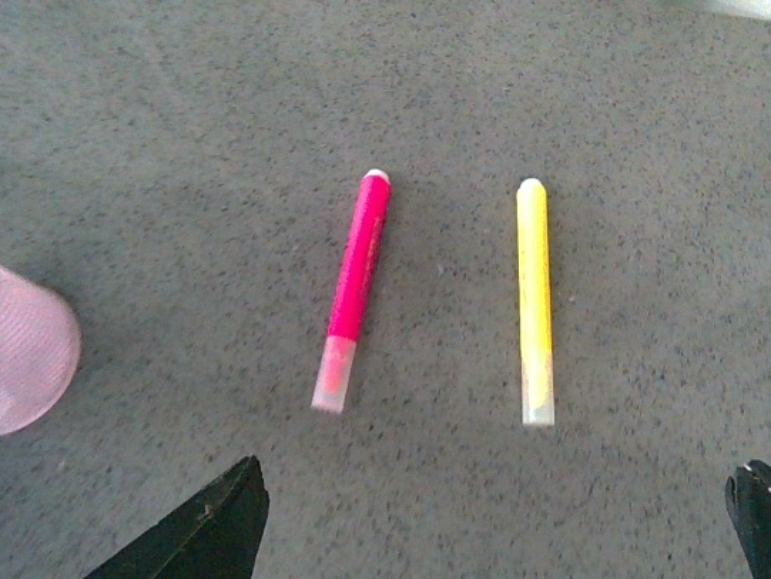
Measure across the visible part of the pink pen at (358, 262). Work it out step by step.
Actual size ≈ 13.5 cm
Edge pixels: (325, 410), (379, 169)
Size in pixels = √((379 − 325)² + (410 − 169)²) = 247 px
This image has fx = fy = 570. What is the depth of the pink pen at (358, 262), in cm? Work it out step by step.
Depth = focal length × actual size / size in pixels = 570 × 13.5 / 247 = 31.2 cm
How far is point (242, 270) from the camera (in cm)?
30.8
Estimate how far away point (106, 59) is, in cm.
35.5
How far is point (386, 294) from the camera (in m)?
0.30
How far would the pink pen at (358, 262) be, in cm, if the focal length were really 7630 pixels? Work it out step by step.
Depth = focal length × actual size / size in pixels = 7630 × 13.5 / 247 = 417.0 cm
